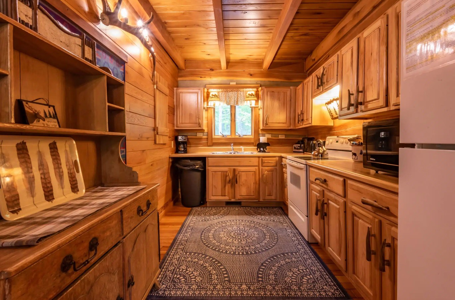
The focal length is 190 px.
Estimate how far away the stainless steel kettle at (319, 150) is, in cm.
241.5
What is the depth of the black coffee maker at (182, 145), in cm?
349.6
